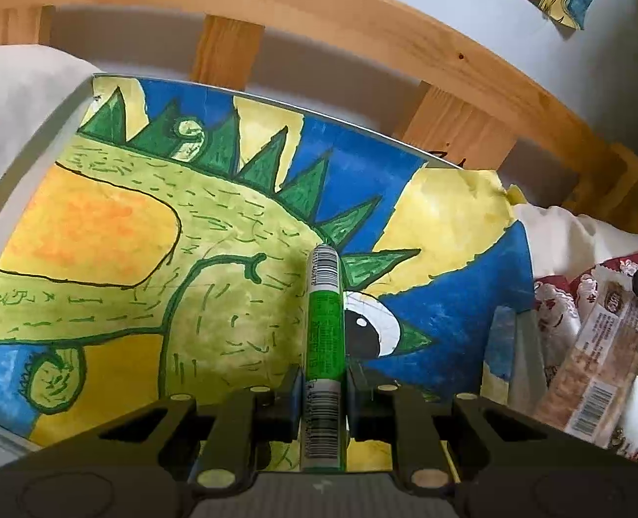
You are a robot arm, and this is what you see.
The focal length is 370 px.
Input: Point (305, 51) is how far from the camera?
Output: 253 millimeters.
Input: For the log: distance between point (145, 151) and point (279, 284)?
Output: 137 millimeters.
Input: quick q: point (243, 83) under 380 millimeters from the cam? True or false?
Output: True.
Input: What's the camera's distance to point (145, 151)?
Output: 230 millimeters.
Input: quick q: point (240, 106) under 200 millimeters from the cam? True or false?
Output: False.
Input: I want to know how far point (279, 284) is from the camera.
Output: 213 millimeters.
